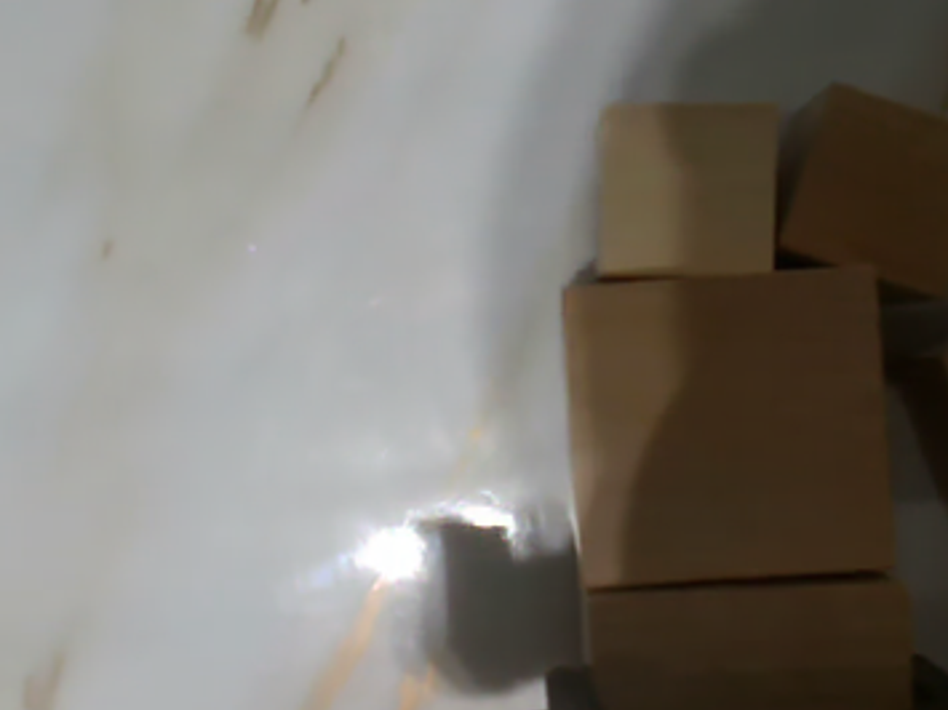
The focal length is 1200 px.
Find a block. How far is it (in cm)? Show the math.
Location: (687, 188)
Endpoints: (599, 190), (775, 190)
Apparent size = 775 - 599 = 176 px
True size ≈ 3.0 cm
Distance from the camera = focal length · true size / apparent size = 1200 · 3.0 / 176 = 20.5 cm
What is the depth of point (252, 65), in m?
0.236
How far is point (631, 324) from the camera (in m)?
0.189
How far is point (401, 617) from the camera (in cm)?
24.0
